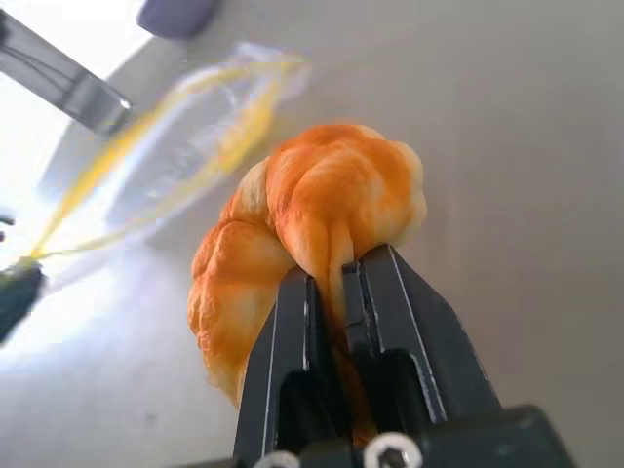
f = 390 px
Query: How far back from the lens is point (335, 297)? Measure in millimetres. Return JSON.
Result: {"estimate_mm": 77}
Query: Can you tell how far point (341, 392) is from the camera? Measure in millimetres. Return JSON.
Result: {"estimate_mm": 70}
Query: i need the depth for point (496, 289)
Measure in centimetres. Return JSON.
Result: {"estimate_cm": 11.2}
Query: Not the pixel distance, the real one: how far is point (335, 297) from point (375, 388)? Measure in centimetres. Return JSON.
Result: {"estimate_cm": 1.9}
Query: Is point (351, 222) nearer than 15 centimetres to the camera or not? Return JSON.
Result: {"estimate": true}
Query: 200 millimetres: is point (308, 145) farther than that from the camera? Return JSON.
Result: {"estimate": false}
